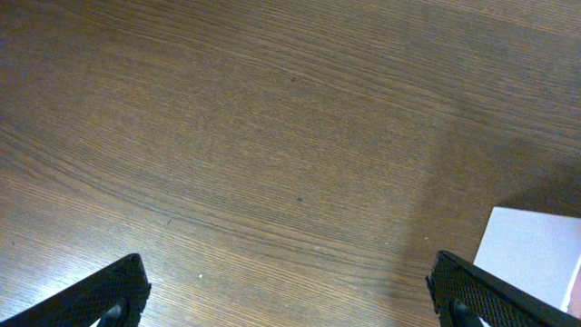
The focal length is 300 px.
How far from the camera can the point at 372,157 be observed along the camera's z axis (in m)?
0.275

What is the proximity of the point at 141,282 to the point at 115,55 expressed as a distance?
0.936 ft

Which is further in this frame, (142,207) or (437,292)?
(142,207)

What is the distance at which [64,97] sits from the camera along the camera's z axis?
0.299m

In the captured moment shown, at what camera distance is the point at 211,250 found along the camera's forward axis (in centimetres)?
27.9

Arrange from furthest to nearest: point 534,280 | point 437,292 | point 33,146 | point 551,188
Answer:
point 33,146
point 551,188
point 534,280
point 437,292

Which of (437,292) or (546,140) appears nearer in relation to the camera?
(437,292)

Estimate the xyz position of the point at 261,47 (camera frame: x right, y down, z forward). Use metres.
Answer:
(-0.029, -0.114, 0.289)

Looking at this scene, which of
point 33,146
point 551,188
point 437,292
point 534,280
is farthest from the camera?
point 33,146

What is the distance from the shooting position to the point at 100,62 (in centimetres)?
29.9

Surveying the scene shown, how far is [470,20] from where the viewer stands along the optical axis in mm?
278

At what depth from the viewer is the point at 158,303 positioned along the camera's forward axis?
0.280 metres

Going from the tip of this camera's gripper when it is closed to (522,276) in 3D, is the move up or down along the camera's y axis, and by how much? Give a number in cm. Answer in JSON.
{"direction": "down", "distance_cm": 4.4}

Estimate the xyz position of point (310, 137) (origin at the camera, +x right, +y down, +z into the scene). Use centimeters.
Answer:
(1.8, -2.5, 28.0)

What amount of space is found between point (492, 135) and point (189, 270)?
0.310 m

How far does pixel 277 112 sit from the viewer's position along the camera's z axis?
0.284m

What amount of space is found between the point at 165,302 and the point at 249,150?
0.545 ft

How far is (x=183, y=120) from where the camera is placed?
0.948 feet

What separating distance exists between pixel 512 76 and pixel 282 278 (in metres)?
0.284

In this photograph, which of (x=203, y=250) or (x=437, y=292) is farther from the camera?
(x=203, y=250)

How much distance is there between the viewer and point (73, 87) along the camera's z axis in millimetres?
299

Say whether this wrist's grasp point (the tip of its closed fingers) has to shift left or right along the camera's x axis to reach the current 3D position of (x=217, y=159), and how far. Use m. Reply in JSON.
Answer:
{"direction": "left", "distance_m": 0.070}

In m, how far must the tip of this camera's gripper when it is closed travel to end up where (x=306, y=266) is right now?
0.188

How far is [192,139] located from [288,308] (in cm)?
18.4

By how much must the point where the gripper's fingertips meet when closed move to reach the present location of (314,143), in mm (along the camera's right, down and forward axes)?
(23, -53, 184)

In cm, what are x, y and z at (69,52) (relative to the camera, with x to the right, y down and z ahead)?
(-23.0, -11.6, 30.2)

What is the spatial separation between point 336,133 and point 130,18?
24.1cm
